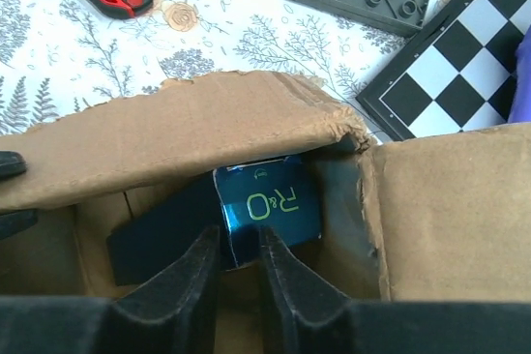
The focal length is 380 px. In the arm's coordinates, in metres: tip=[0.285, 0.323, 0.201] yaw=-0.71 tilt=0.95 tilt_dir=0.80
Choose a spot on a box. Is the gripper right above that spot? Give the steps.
Box: at (457, 209)
Where the gripper would land: (239, 233)
Error right in the image ≈ 0.061 m
Error up in the image ≈ 0.009 m
Image right, in the arm's axes = (cos(yaw), sin(yaw)) = (cos(-0.71), sin(-0.71)) = (0.758, -0.652)
Image up, in the arm's axes = (-sin(yaw), cos(yaw)) = (0.652, 0.758)
Move = error right · image right + error up · image up = 0.061 · (0.758, -0.652) + 0.009 · (0.652, 0.758) = (0.052, -0.033) m
Target = tip + move = (0.285, 0.323) + (0.052, -0.033) = (0.337, 0.290) m
Distance to move = √(0.052² + (-0.033)²) = 0.062 m
Lined up (within 0.02 m)? 0.062 ≥ 0.02, so no
